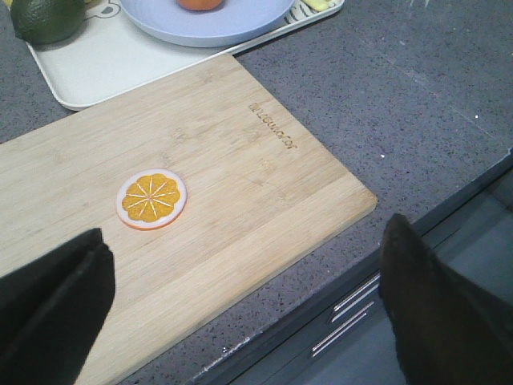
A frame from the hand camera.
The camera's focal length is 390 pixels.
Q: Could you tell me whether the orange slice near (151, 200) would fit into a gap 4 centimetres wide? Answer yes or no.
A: No.
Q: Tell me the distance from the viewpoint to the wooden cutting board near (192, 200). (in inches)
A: 13.0 inches.
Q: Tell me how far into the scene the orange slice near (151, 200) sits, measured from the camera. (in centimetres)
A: 32.5 centimetres.
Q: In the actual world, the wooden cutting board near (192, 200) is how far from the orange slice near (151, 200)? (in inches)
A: 1.3 inches.
